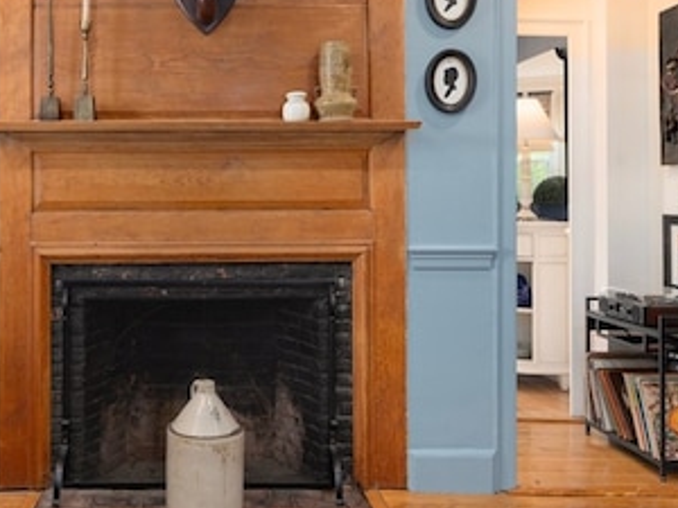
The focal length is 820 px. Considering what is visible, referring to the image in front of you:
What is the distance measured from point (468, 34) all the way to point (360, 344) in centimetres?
129

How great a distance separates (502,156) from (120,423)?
1.86 metres

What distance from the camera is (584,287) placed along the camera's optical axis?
4.64m

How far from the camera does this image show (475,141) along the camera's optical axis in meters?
3.35

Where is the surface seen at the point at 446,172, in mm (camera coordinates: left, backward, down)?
(-409, -3340, -326)

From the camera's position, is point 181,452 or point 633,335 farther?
point 633,335

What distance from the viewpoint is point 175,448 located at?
2.93 m

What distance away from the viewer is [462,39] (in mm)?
3306

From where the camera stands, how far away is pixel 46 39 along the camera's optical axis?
304cm

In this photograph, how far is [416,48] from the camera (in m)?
3.28

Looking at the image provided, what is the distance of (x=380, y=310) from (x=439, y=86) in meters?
0.91

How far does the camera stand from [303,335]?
335 centimetres

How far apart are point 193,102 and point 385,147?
773mm

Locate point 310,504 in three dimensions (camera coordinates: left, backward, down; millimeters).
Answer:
(118, -3153, 924)

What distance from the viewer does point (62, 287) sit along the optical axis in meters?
3.09

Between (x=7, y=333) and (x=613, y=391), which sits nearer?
(x=7, y=333)

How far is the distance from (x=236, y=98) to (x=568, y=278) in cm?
244

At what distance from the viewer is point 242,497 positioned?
310 cm

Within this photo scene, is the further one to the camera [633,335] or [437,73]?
[633,335]

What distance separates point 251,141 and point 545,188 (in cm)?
232

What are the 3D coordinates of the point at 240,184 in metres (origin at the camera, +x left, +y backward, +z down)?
(0.39, -3.18, -0.27)
